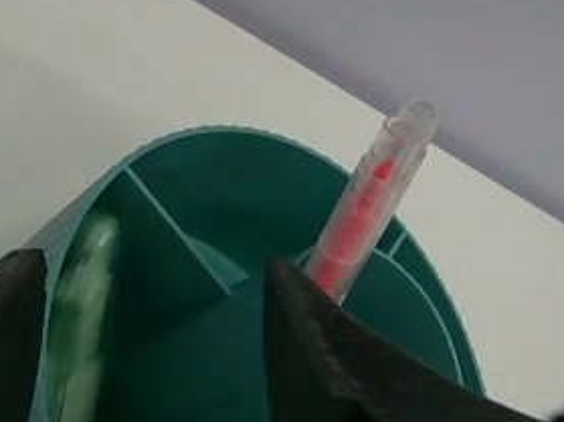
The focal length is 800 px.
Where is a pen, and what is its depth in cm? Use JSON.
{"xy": [385, 172], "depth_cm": 15.6}
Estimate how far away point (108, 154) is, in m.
0.322
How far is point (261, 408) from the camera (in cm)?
17.8
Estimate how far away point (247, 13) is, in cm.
40.8
